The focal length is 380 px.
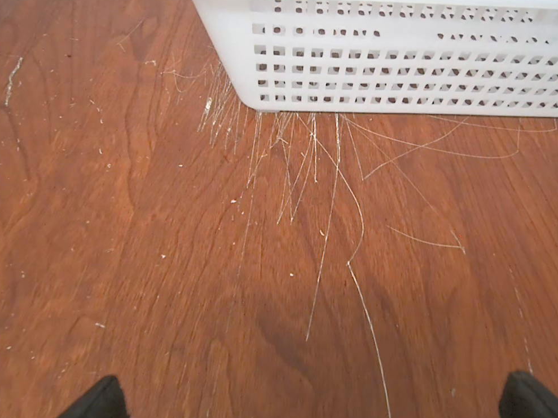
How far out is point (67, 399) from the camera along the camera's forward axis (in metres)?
0.17

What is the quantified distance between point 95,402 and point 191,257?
112mm

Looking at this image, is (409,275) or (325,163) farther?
(325,163)

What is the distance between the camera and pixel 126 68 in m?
0.28

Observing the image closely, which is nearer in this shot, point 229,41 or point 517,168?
point 229,41

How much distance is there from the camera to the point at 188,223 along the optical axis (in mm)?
211

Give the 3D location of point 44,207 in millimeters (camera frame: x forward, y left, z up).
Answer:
(222, 125, 2)

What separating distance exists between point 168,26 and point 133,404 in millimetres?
260

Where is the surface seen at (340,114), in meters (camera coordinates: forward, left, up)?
(0.250, -0.042, 0.060)

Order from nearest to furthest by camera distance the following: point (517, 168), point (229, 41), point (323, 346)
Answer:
1. point (323, 346)
2. point (229, 41)
3. point (517, 168)

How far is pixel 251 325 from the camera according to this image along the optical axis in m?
0.18

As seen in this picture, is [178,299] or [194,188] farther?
[194,188]

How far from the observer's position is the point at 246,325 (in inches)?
7.14

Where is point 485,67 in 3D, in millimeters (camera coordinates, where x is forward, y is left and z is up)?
(204, -120, 77)

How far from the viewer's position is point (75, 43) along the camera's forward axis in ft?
0.99

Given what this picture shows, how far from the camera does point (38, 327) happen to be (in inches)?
7.34

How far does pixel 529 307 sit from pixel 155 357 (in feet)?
0.58

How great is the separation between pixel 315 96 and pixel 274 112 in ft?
0.10

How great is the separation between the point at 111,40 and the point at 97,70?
0.04m

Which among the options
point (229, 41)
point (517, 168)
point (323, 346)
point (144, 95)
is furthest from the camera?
point (144, 95)

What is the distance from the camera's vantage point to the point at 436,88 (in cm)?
22.5

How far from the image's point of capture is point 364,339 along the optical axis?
17.4cm

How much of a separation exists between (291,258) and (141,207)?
0.09 metres
